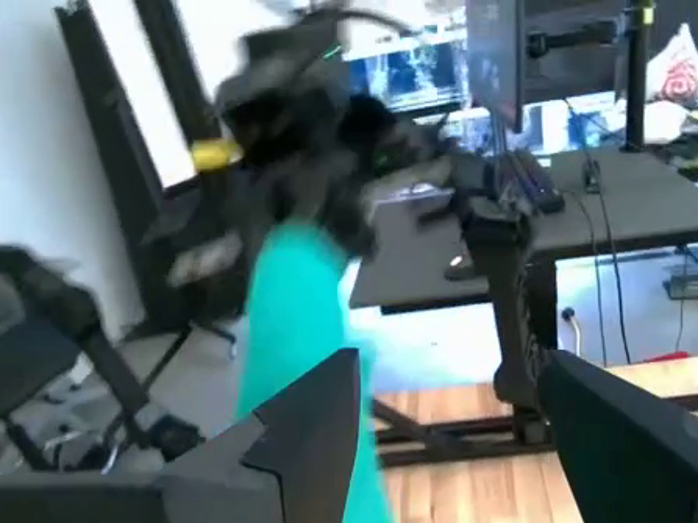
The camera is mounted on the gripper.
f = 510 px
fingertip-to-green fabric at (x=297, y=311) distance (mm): 101
